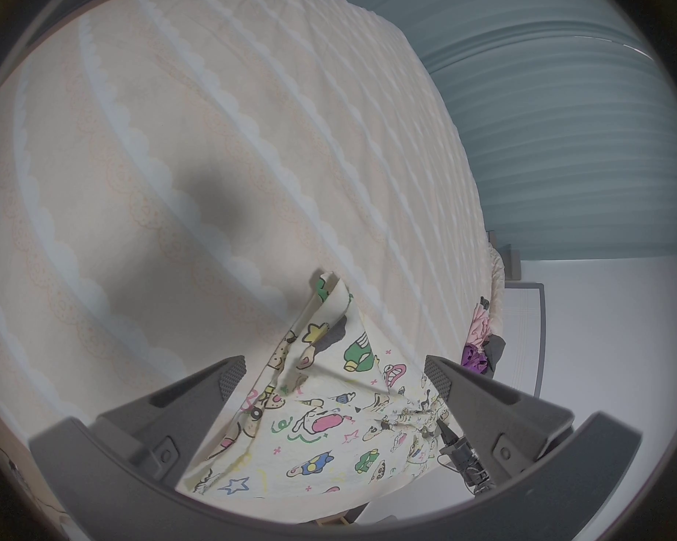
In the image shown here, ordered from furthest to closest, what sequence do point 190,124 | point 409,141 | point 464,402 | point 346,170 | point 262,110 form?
1. point 409,141
2. point 346,170
3. point 262,110
4. point 190,124
5. point 464,402

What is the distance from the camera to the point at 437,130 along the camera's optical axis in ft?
1.54

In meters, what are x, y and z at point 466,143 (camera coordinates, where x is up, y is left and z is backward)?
(0.833, -0.852, -0.963)

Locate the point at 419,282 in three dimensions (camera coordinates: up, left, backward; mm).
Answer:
(-20, -134, -301)

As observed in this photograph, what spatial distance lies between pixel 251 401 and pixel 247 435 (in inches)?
1.13

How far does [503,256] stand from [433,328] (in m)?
1.77

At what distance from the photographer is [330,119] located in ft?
0.58

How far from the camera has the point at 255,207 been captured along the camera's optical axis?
0.13 meters

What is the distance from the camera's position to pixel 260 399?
121mm

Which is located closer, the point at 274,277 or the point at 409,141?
the point at 274,277

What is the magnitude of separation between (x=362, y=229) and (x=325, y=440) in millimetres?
219

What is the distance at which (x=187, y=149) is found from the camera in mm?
91

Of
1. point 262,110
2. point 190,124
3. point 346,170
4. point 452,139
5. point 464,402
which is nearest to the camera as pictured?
point 464,402

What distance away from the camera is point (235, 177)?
115mm

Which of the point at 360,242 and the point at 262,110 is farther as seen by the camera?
the point at 360,242

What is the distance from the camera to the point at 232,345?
11.3 centimetres

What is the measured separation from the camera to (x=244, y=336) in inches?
4.71

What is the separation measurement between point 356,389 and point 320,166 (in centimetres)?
21.4

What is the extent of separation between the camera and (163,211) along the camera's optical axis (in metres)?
0.09

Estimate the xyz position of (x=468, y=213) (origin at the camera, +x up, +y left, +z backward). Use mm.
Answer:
(221, -514, -646)

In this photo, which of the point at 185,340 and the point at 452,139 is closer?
the point at 185,340

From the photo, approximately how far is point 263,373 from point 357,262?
13.4cm

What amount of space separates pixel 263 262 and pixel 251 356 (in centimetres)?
6.9
